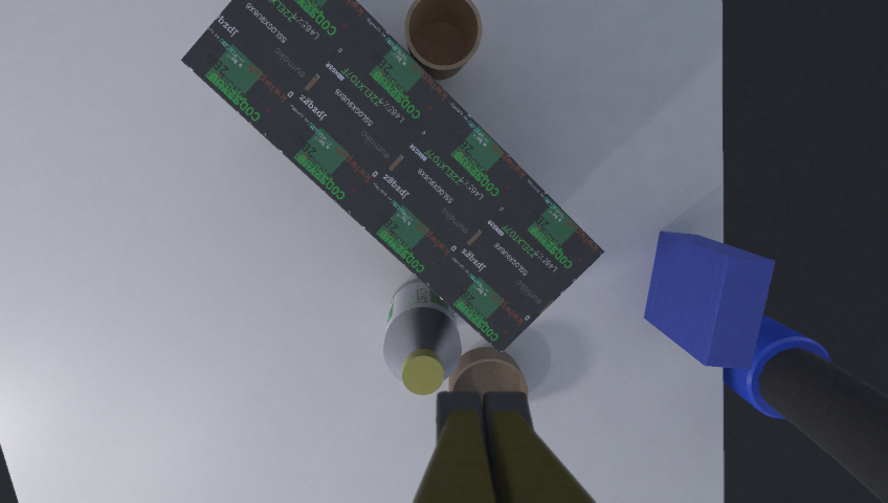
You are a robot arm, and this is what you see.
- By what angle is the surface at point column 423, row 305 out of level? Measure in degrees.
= 90
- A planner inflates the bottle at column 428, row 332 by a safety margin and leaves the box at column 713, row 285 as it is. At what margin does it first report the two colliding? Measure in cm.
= 19
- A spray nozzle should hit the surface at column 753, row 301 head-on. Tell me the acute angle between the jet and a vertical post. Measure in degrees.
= 0
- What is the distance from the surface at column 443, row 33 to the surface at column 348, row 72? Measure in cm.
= 20
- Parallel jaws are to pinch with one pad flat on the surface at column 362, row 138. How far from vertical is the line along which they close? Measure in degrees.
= 0
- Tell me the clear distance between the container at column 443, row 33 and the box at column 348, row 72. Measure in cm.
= 1
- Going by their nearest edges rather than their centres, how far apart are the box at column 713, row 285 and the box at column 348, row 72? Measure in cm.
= 12
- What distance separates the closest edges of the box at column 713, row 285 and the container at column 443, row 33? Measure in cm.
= 24
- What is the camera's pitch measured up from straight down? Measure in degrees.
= 12
